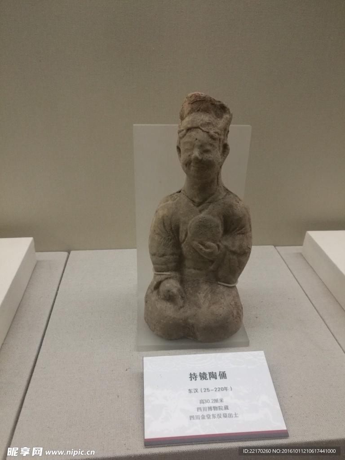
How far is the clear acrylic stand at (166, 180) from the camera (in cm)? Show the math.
Opposite edges: (174, 124), (174, 349)
Real size ~ 29.2 cm
Size in pixels = 349 - 124 = 225 px
Focal length ~ 360 px
Depth = focal length * real size / size in pixels = 360 * 29.2 / 225 = 46.7 cm
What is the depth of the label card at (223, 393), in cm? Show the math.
Opposite edges: (143, 403), (276, 395)
Real size ~ 15.1 cm
Size in pixels = sqrt((276 - 143)**2 + (403 - 395)**2) = 133 px
Depth = focal length * real size / size in pixels = 360 * 15.1 / 133 = 40.9 cm
